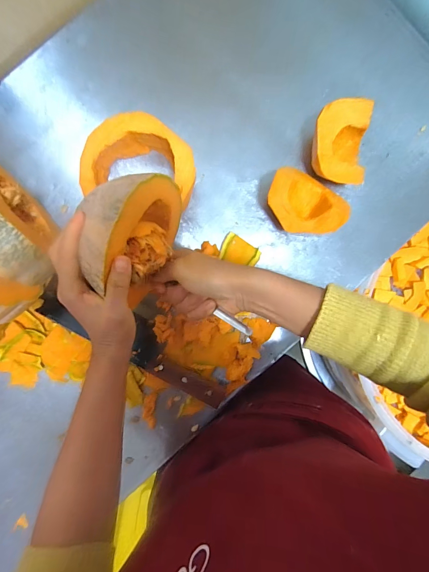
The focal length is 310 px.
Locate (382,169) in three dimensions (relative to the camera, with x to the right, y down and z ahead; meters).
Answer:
(0.266, -0.185, 0.486)

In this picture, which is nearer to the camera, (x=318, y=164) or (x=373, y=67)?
(x=318, y=164)

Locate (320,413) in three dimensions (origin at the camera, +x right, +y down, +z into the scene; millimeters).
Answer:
(139, 167, 402)

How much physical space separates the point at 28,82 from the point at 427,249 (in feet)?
2.51

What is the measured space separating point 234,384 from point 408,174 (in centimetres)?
42.8

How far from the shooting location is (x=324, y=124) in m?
0.42

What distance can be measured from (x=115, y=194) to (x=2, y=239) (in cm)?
14.7

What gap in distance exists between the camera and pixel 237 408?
44.5cm

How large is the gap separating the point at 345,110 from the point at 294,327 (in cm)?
32.1

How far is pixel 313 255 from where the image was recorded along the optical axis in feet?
1.58

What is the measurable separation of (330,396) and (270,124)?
445 millimetres

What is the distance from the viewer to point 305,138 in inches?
18.80

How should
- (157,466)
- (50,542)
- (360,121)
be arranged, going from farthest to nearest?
(157,466), (360,121), (50,542)

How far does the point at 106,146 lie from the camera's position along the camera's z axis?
41.8 cm

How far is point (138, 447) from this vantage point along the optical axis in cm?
47.6

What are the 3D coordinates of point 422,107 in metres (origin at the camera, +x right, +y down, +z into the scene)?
(0.326, -0.279, 0.480)

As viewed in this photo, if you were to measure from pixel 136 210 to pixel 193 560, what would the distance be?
24.5 cm

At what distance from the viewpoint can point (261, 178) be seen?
1.563 feet

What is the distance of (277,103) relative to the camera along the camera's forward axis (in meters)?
0.49

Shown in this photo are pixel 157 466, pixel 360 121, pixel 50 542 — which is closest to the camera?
pixel 50 542

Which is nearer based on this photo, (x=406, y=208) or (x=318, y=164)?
(x=318, y=164)

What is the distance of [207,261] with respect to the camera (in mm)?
311

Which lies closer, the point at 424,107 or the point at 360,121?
the point at 360,121
